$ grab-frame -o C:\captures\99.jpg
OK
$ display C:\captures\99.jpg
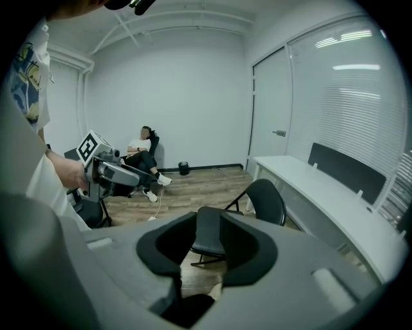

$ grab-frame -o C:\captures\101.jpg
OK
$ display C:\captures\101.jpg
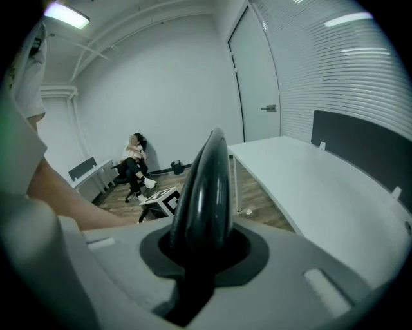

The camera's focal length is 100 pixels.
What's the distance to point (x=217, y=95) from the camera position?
1.58 m
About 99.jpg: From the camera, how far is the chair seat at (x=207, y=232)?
0.61 m
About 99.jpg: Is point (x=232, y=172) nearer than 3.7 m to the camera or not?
yes
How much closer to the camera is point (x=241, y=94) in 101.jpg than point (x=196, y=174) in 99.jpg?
0.78 m
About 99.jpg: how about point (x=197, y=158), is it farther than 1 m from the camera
yes
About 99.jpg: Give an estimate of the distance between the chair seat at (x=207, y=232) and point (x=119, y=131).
2.60 m
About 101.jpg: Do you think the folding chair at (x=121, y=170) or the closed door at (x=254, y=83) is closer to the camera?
the closed door
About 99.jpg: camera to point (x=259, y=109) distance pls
1.59 m
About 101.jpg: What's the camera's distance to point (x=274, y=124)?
0.89 m
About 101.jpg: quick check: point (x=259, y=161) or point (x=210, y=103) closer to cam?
point (x=259, y=161)
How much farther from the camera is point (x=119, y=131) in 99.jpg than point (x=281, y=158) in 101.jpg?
1.28 m
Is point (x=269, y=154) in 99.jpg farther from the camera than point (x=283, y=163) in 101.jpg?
yes
